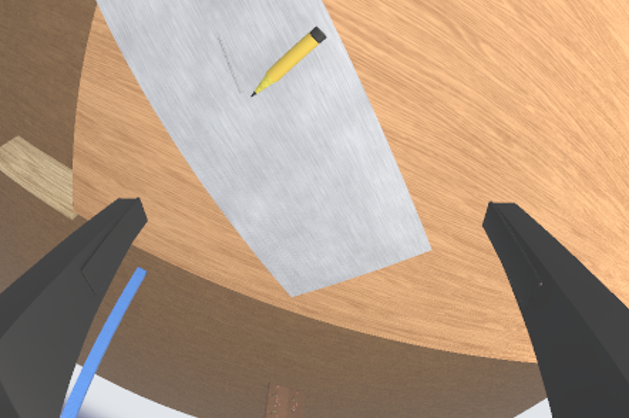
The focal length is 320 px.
Input: Please report the left/right offset of the marker from the gripper.
Output: Left 4.0 centimeters
Input: How far back from the lens is the marker?
Output: ~28.8 centimeters
Input: If I want the fingers aimed exactly at the spot at column 535, row 27, how do I shift them without going forward?
Output: Right 22.0 centimeters, up 5.3 centimeters
Input: how much do i slide the jaws over and up or down so they're lined up on the driver bit
Output: Left 10.4 centimeters, up 0.3 centimeters
Input: Please tell me if, in the camera image, the end effector must shift up or down to be aimed at the spot at column 396, row 223.
Output: Down
